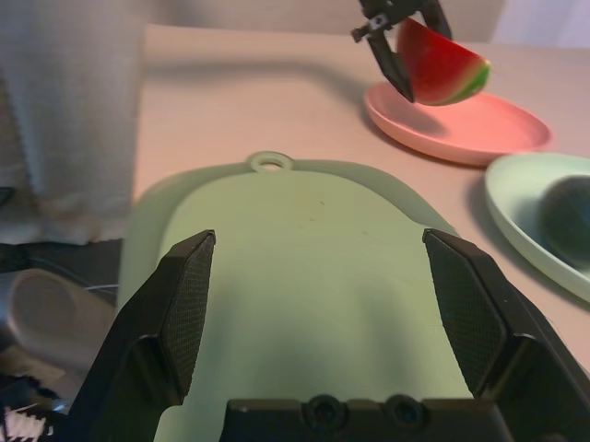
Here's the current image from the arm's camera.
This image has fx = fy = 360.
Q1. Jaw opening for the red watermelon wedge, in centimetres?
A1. 6.3cm

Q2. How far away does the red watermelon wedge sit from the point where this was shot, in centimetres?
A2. 32.4cm

